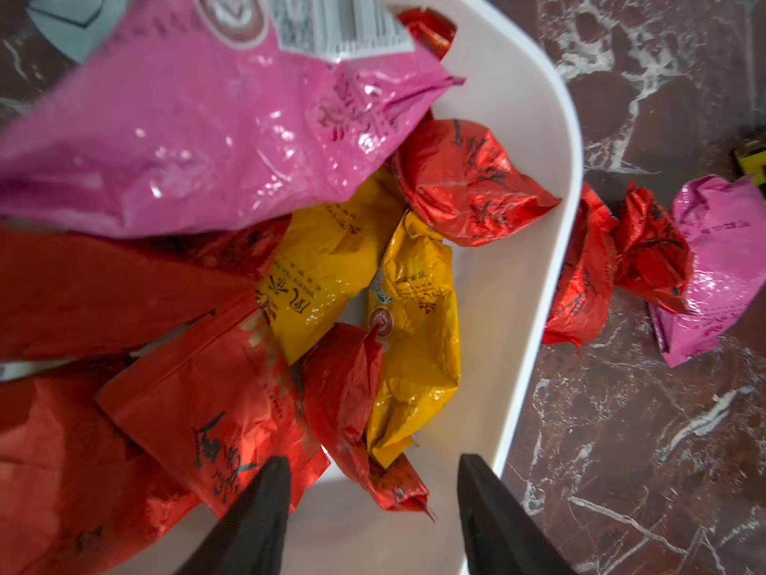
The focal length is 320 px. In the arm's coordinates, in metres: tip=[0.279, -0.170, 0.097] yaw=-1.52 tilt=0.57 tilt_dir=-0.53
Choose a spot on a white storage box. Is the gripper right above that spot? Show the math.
White storage box: pixel (528, 238)
Spot straight below the gripper: (350, 432)
Gap right in the image: about 0.087 m
Gap up in the image: about 0.071 m
Image right, in the arm's axes = (cos(yaw), sin(yaw)) = (cos(-1.52), sin(-1.52)) = (0.051, -0.999)
Image up, in the arm's axes = (-sin(yaw), cos(yaw)) = (0.999, 0.051)
Move = gap right * image right + gap up * image up = 0.087 * (0.051, -0.999) + 0.071 * (0.999, 0.051) = (0.075, -0.083) m
New position = tip + move = (0.279, -0.170) + (0.075, -0.083) = (0.354, -0.253) m
Length of the move = sqrt(0.075^2 + (-0.083)^2) = 0.112 m
Lined up (within 0.02 m)? 0.112 >= 0.02, so no
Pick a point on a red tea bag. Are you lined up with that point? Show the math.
Red tea bag: pixel (395, 490)
Spot straight below the gripper: (350, 432)
Gap right in the image: about 0.017 m
Gap up in the image: about -0.023 m
Image right, in the arm's axes = (cos(yaw), sin(yaw)) = (cos(-1.52), sin(-1.52)) = (0.051, -0.999)
Image up, in the arm's axes = (-sin(yaw), cos(yaw)) = (0.999, 0.051)
Move = gap right * image right + gap up * image up = 0.017 * (0.051, -0.999) + (-0.023) * (0.999, 0.051) = (-0.022, -0.018) m
New position = tip + move = (0.279, -0.170) + (-0.022, -0.018) = (0.257, -0.188) m
Length of the move = sqrt((-0.022)^2 + (-0.018)^2) = 0.028 m
Lined up (within 0.02 m)? 0.028 >= 0.02, so no
